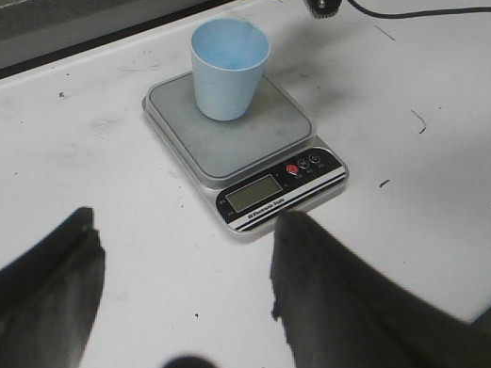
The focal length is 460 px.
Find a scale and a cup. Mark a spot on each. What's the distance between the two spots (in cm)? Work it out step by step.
Scale: pixel (260, 165), depth ≈ 45.4 cm
Cup: pixel (231, 50), depth ≈ 47.0 cm
Difference across the image ≈ 11.9 cm
Depth difference = 47.0 − 45.4 = 1.6 cm
Total distance = √(difference across the image² + depth difference²) = √(11.9² + 1.6²) = 12.0 cm
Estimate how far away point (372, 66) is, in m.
0.603
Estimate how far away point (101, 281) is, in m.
0.116
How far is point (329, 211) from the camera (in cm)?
45.8
